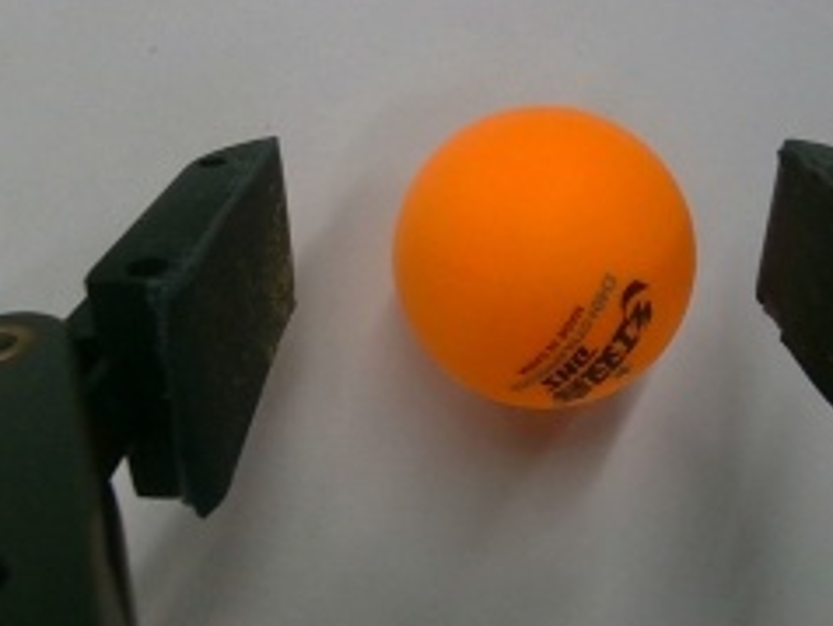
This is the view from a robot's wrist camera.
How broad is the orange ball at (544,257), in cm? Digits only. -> 3.6
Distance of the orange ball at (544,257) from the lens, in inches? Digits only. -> 3.3
